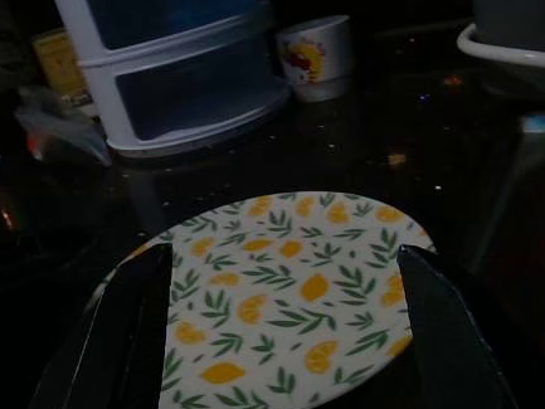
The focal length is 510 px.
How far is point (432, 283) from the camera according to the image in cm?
9.6

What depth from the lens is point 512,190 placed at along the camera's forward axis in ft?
1.144

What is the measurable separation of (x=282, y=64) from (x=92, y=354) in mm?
520

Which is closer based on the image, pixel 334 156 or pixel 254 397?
pixel 254 397

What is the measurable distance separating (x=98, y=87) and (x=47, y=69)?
157 millimetres

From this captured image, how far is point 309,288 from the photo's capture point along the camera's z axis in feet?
0.880

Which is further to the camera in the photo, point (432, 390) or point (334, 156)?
point (334, 156)

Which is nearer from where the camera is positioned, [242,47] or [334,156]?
[334,156]

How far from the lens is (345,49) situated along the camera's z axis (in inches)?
20.78

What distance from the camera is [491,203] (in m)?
0.320

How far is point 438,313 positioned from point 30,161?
650mm

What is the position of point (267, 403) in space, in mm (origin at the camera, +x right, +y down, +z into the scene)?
(-2, 79, 205)

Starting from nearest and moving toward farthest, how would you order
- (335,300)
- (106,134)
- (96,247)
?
(335,300) → (96,247) → (106,134)

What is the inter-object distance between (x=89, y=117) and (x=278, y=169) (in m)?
0.321

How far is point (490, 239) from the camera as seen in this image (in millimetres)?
310

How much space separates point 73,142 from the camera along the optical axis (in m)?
0.557

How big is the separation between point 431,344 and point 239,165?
0.361m

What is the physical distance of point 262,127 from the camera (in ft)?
1.711

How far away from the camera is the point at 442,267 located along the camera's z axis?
9.7cm

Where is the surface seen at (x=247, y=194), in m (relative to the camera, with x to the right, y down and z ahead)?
(-0.020, -0.008, 0.393)

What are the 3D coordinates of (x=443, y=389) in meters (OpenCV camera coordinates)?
(0.029, 0.032, 0.091)

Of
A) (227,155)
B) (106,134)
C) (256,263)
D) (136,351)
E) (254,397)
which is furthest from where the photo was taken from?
(106,134)

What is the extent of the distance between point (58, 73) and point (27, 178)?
0.149 meters
